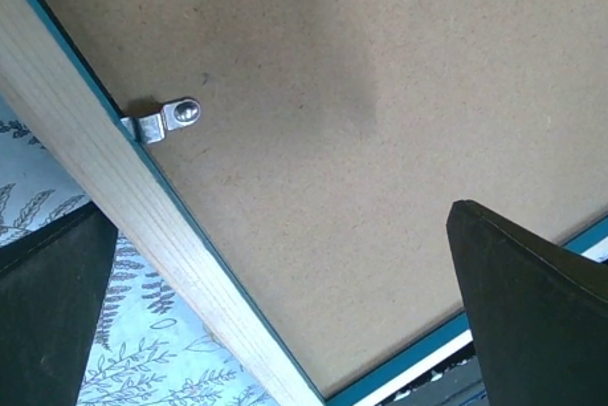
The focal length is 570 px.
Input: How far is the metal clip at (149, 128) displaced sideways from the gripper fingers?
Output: left: 34 mm
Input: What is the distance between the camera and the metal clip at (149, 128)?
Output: 141 mm
